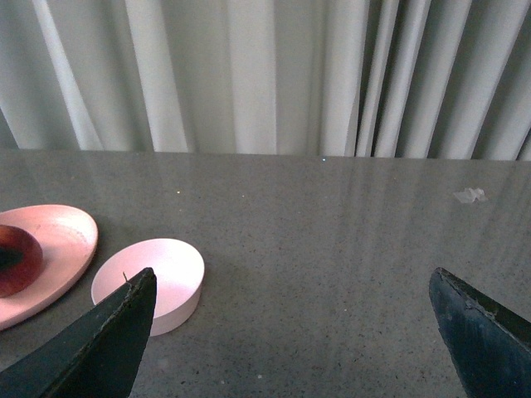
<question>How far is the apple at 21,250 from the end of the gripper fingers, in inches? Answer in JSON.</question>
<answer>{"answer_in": 16.7}</answer>
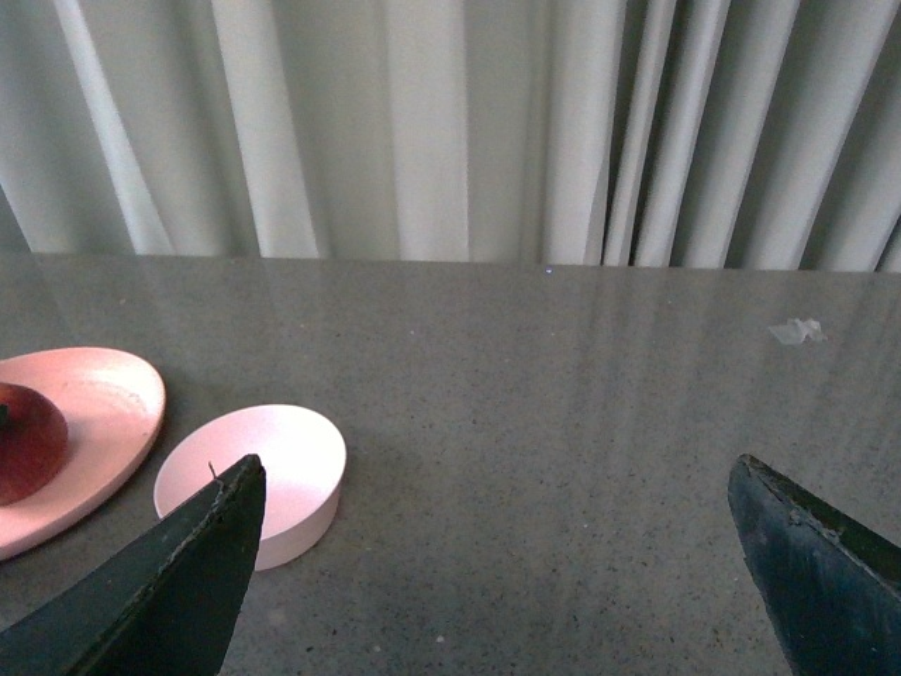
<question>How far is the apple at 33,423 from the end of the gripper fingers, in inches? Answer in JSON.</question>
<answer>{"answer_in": 16.7}</answer>
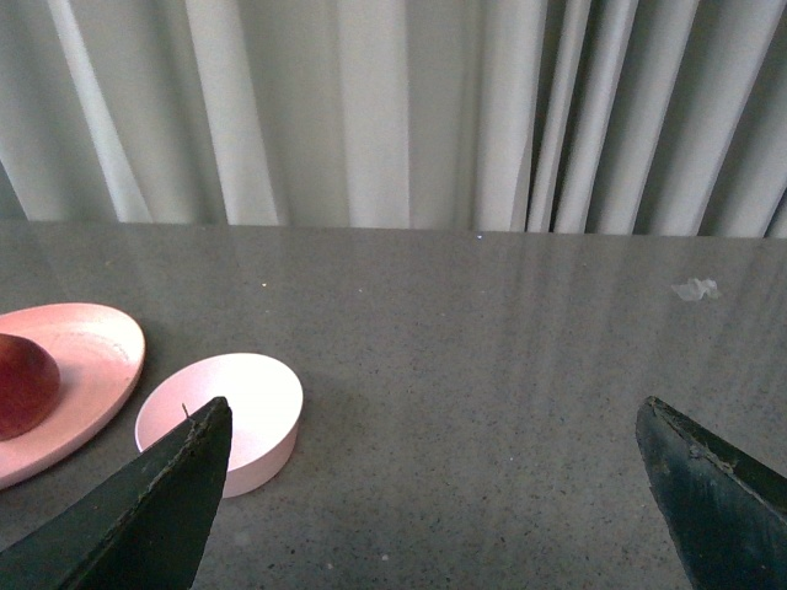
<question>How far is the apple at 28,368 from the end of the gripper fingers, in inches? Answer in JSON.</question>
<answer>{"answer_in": 16.7}</answer>
